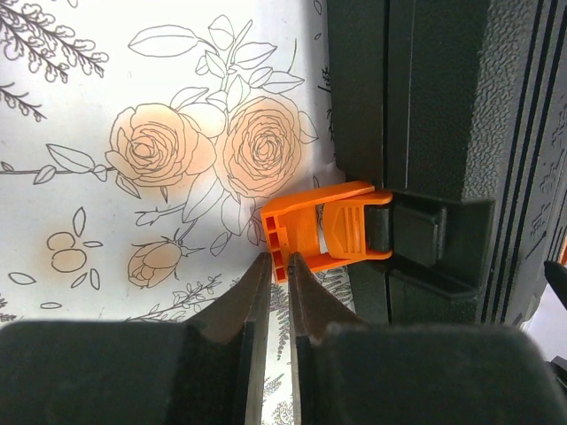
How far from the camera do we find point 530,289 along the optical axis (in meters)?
0.205

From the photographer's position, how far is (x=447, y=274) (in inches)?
5.50

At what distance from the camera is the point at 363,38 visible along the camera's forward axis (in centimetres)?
11.2

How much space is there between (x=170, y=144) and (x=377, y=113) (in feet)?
0.232

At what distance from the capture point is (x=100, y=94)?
91mm

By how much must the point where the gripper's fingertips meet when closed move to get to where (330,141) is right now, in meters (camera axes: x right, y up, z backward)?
(0.023, 0.052, -0.003)

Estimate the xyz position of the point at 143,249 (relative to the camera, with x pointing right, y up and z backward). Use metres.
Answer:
(-0.047, -0.011, -0.114)

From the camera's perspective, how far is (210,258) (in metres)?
0.132

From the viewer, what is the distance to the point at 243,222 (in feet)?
0.447

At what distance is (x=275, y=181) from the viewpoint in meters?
0.140

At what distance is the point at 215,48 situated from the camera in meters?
0.107

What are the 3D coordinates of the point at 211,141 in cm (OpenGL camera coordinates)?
(-2.5, 2.6, -11.6)

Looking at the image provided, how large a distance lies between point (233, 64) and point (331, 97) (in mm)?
43

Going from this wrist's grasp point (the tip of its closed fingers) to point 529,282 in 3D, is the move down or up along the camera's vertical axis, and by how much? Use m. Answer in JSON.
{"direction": "down", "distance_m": 0.020}

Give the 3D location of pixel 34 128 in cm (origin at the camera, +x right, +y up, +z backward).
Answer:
(-6.3, 2.2, -8.5)

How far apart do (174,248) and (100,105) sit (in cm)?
5.1

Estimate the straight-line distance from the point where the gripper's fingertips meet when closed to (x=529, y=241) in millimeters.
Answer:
123

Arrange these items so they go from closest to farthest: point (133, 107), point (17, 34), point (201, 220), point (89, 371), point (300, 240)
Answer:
1. point (89, 371)
2. point (17, 34)
3. point (133, 107)
4. point (201, 220)
5. point (300, 240)

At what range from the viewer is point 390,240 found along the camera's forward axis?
146 mm

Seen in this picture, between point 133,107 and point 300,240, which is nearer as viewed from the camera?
point 133,107

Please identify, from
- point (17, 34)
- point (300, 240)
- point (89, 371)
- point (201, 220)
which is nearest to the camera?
point (89, 371)

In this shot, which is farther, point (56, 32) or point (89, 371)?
point (56, 32)

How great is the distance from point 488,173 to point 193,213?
0.098 m

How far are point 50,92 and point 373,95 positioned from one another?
0.095 m

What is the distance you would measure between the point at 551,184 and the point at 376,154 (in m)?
0.098

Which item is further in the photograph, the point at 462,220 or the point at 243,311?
the point at 462,220

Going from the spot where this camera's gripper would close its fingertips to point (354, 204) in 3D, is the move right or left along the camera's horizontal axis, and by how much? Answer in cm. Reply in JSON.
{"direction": "right", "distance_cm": 3.1}
